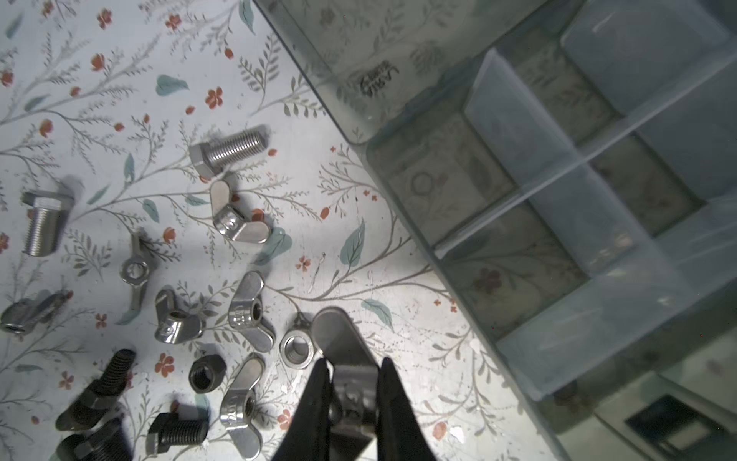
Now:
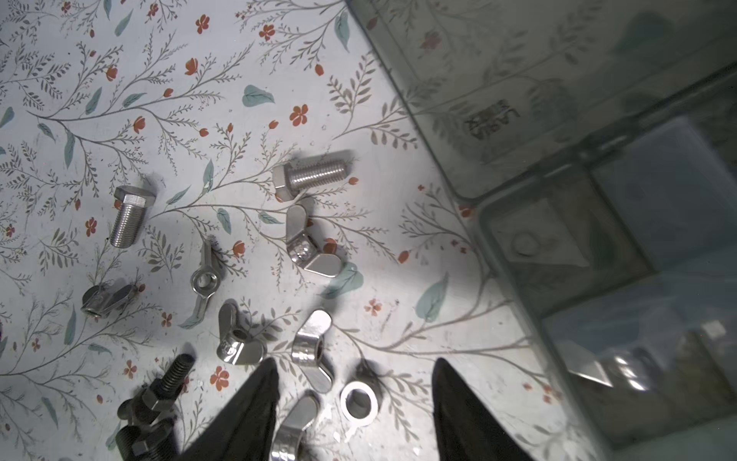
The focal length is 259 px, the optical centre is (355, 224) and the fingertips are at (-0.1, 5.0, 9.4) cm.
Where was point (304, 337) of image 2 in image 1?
[240, 302]
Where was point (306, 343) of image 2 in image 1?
[241, 306]
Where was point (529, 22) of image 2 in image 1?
out of view
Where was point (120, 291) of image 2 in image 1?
[44, 301]
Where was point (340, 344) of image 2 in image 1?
[277, 304]
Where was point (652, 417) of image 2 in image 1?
[530, 303]
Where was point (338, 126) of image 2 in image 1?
[253, 104]
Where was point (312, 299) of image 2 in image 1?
[246, 268]
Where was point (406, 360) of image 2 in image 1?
[337, 304]
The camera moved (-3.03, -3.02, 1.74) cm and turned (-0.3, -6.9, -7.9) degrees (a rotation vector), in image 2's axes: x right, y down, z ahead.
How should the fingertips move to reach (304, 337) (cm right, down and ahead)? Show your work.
Same point in image 1: (240, 302)
Lens distortion: small
Without the rotation = (240, 302) rotated by (0.3, 6.9, 7.9) degrees = (267, 283)
Parallax in y = 283 - 337 = -54 px
Pixels from centre = 283 - 224 = 59 px
Depth = (focal length * move down - pixels from centre * move ahead) / parallax = (259 * (-3.02) - 59 * 1.74) / (-54) = (-782.18 - 102.66) / (-54) = -884.84 / (-54) = 16.4 cm
Right of the camera ~ -3.2 cm
Down from the camera ~ 6.7 cm
From the fingertips = (right, down, depth) - fingertips = (-3.2, 6.7, 16.4) - (-0.1, 5.0, 9.4) = (-3.1, 1.7, 7.0) cm
Would the fingertips close on that exact spot? no
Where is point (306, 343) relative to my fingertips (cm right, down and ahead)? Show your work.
Same point in image 1: (241, 306)
Lens distortion: small
Without the rotation = (241, 306) rotated by (0.3, 6.9, 7.9) degrees = (267, 287)
Parallax in y = 287 - 343 = -56 px
Pixels from centre = 287 - 224 = 63 px
Depth = (focal length * move down - pixels from centre * move ahead) / parallax = (259 * (-3.02) - 63 * 1.74) / (-56) = (-782.18 - 109.62) / (-56) = -891.8 / (-56) = 15.9 cm
Right of the camera ~ -3.0 cm
Down from the camera ~ 6.8 cm
From the fingertips = (right, down, depth) - fingertips = (-3.0, 6.8, 15.9) - (-0.1, 5.0, 9.4) = (-2.9, 1.8, 6.5) cm
Would the fingertips close on that exact spot? no
